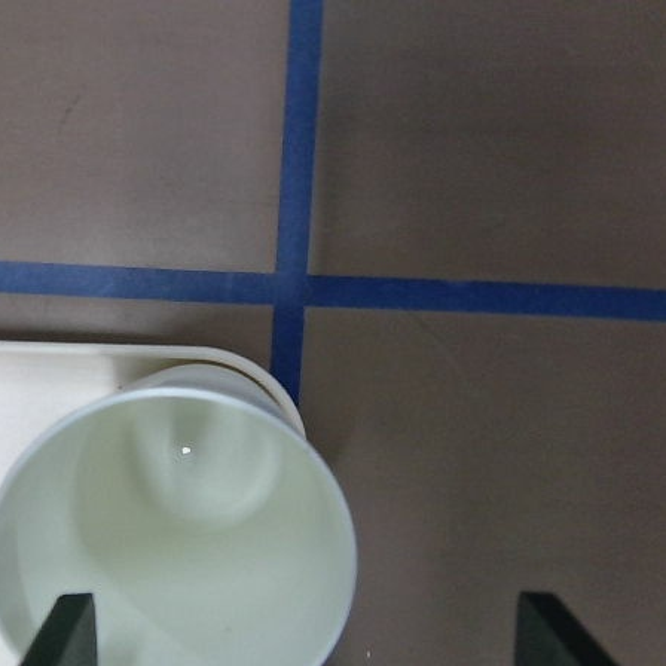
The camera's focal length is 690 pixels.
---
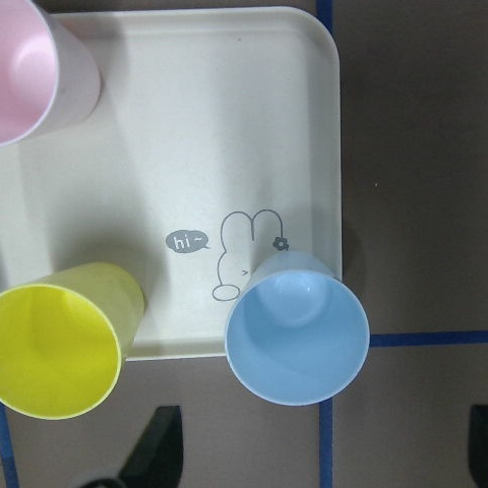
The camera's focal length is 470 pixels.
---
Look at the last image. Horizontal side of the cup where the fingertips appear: right
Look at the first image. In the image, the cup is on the left.
